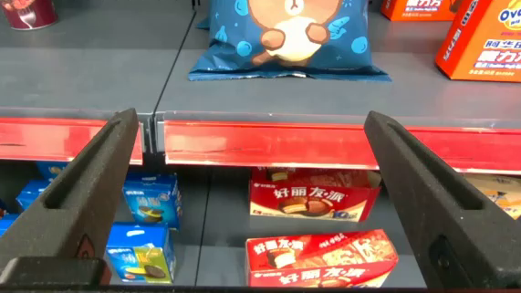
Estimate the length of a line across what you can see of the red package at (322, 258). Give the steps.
Actual span ≈ 23.9 cm
Opposite edges: (246, 258), (397, 258)
Span in pixels = 397 - 246 = 151 px
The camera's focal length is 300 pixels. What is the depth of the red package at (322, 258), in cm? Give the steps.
Distance = focal length * actual span / span in pixels = 300 * 23.9 / 151 = 47.5 cm
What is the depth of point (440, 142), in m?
0.258
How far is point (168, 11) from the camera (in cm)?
45.0
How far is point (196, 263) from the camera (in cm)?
57.2
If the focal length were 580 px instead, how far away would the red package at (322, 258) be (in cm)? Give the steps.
Distance = focal length * actual span / span in pixels = 580 * 23.9 / 151 = 91.8 cm
